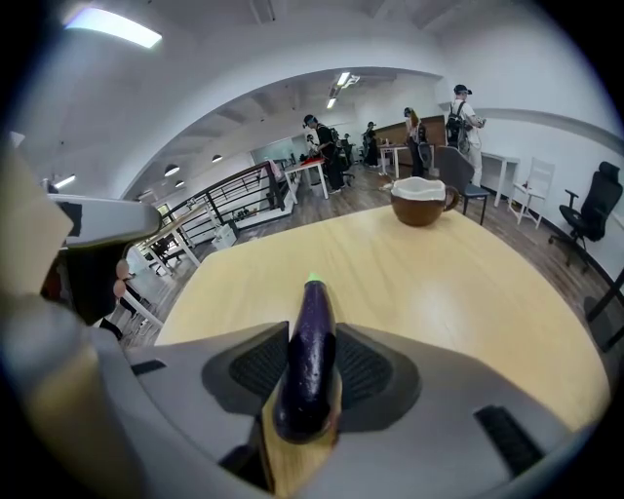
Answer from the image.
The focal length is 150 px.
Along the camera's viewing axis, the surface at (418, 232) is 21.5 centimeters out.
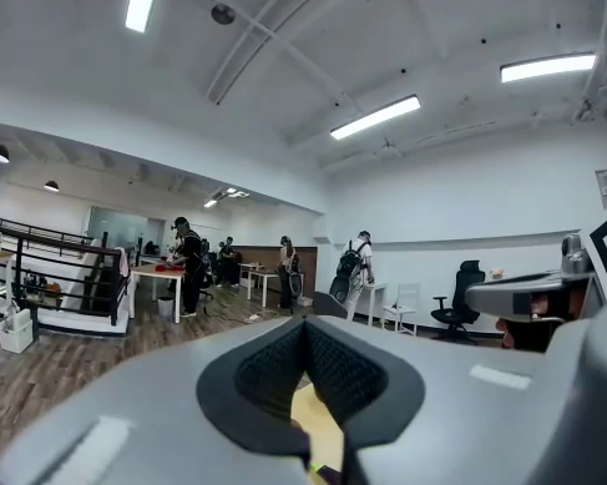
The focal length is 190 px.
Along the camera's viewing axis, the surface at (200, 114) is 222.6 centimeters out.
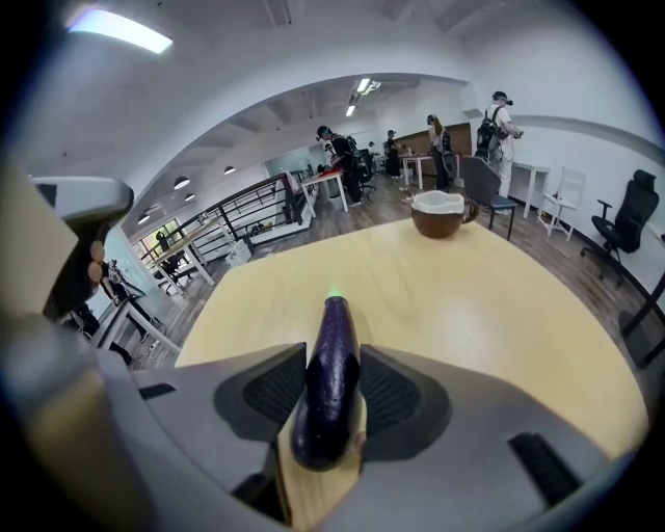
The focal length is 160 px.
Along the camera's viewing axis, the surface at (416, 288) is 18.9 centimeters out.
